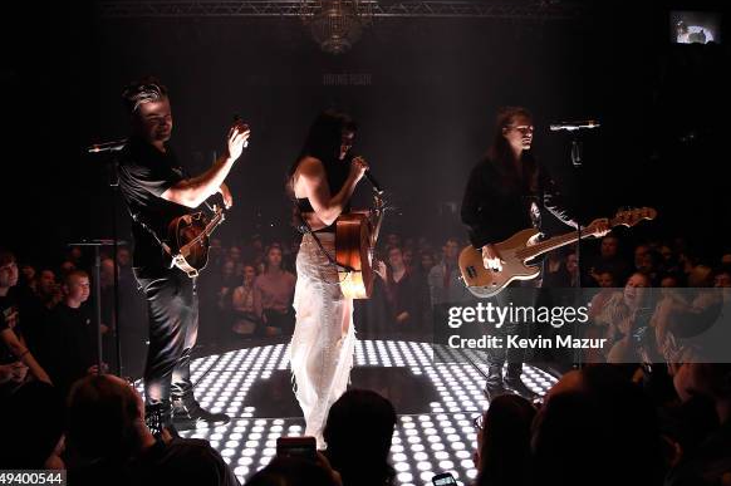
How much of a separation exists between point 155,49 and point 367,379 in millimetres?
6681

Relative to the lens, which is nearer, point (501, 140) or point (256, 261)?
point (501, 140)

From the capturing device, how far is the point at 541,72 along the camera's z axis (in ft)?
32.2

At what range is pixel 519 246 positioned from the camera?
472 cm

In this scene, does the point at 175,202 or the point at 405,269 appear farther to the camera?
the point at 405,269

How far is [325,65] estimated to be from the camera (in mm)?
10197

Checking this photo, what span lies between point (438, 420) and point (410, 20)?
6.90 m

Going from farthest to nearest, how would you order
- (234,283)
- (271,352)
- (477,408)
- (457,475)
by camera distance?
(234,283) → (271,352) → (477,408) → (457,475)

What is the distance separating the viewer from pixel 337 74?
1027cm

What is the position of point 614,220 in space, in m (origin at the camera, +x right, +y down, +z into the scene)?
(1.92, -0.17, 4.62)

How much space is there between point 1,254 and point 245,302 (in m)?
3.81

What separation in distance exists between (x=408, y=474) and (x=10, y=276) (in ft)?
10.0

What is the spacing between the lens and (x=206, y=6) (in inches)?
342

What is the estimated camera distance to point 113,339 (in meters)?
5.93

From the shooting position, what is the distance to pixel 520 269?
4.68 m

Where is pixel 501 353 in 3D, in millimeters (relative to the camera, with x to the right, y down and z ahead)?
(1063, 862, 4682)

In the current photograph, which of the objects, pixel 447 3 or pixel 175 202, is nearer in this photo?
pixel 175 202

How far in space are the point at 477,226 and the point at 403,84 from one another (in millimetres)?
6259

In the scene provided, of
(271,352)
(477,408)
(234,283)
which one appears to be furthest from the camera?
(234,283)

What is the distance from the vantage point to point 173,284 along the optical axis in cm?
372

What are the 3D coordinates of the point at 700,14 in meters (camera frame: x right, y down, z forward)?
(4.96, -3.39, 8.89)

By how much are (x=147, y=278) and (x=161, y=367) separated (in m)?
0.57

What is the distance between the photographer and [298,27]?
9.24 m
